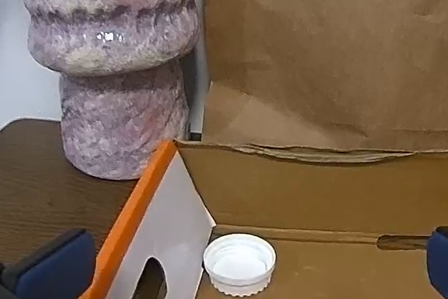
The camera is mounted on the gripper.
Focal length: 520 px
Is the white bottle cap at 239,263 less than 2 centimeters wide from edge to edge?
No.
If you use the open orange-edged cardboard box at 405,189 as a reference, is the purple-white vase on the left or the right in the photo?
Left.
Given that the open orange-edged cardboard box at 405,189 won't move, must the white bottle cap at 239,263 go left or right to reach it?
Right.
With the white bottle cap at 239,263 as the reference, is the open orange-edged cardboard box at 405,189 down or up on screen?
Up.
